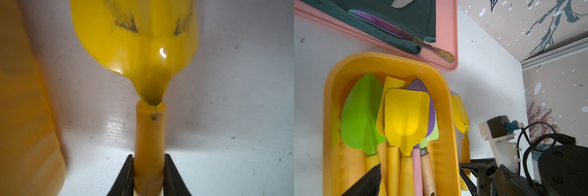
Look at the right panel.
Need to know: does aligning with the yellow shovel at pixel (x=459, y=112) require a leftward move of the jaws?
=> Nope
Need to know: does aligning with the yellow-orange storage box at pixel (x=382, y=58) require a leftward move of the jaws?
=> Yep
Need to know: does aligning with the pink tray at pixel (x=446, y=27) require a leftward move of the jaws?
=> Nope
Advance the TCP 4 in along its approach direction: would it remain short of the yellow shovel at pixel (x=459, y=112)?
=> Yep
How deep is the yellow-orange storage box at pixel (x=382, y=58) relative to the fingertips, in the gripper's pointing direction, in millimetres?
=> 93 mm more.
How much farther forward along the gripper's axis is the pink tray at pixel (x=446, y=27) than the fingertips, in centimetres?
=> The pink tray at pixel (x=446, y=27) is 30.6 cm ahead.
